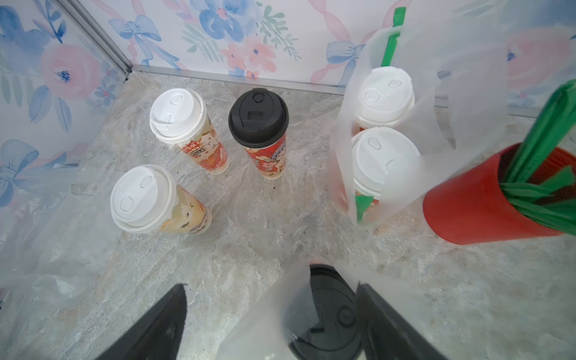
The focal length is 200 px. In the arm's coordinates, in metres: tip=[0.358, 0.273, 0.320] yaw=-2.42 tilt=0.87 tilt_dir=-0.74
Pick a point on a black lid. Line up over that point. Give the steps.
Black lid: pixel (259, 111)
Spot straight below the gripper: (296, 278)
Error right in the picture ≈ -0.041 m
Error up in the picture ≈ 0.202 m
Picture right, in the arm's axes = (cos(yaw), sin(yaw)) = (cos(-2.42), sin(-2.42)) = (-0.751, -0.661)
Picture up, in the arm's axes = (-sin(yaw), cos(yaw)) = (0.661, -0.751)
Move = error right × picture right + error up × picture up = -0.041 × (-0.751, -0.661) + 0.202 × (0.661, -0.751) = (0.164, -0.125) m
Goal = tip + move = (0.358, 0.273) + (0.164, -0.125) = (0.522, 0.148) m
Length of the move = √(0.164² + (-0.125)²) = 0.206 m
Lined up to begin with (within 0.02 m)? 0.206 ≥ 0.02, so no
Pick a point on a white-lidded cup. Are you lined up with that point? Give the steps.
White-lidded cup: pixel (387, 91)
Spot straight below the gripper: (296, 278)
Error right in the picture ≈ 0.131 m
Error up in the picture ≈ 0.216 m
Picture right, in the arm's axes = (cos(yaw), sin(yaw)) = (cos(-2.42), sin(-2.42)) = (-0.751, -0.661)
Picture up, in the arm's axes = (-sin(yaw), cos(yaw)) = (0.661, -0.751)
Move = error right × picture right + error up × picture up = 0.131 × (-0.751, -0.661) + 0.216 × (0.661, -0.751) = (0.044, -0.249) m
Goal = tip + move = (0.358, 0.273) + (0.044, -0.249) = (0.402, 0.024) m
Length of the move = √(0.044² + (-0.249)²) = 0.253 m
Lined up (within 0.02 m)? 0.253 ≥ 0.02, so no
